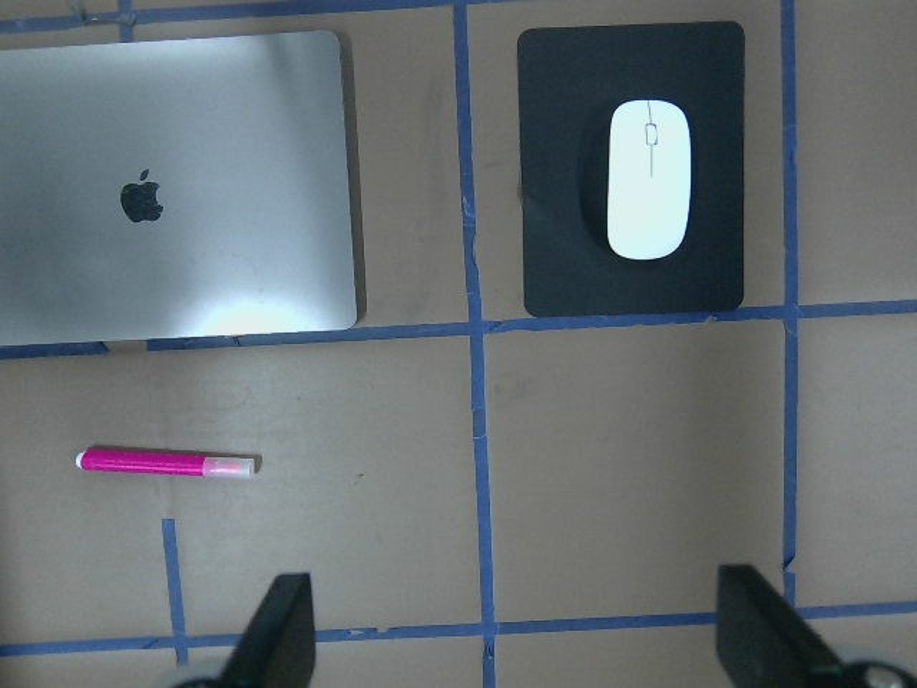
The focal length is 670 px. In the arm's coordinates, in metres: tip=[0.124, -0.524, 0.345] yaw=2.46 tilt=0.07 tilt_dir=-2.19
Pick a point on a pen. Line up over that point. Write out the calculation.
Pen: pixel (165, 463)
Going straight down, the gripper lands at: (481, 402)
Gap right in the image ~ -0.243 m
Gap up in the image ~ -0.040 m
Image right, in the arm's axes = (cos(yaw), sin(yaw)) = (cos(2.46), sin(2.46)) = (-0.777, 0.630)
Image up, in the arm's axes = (-sin(yaw), cos(yaw)) = (-0.630, -0.777)
Move = gap right * image right + gap up * image up = -0.243 * (-0.777, 0.630) + (-0.040) * (-0.630, -0.777) = (0.214, -0.122) m
Target = tip + move = (0.124, -0.524) + (0.214, -0.122) = (0.338, -0.646) m
Length of the move = sqrt(0.214**2 + (-0.122)**2) = 0.246 m
Lined up before moving (within 0.02 m)? 0.246 >= 0.02, so no
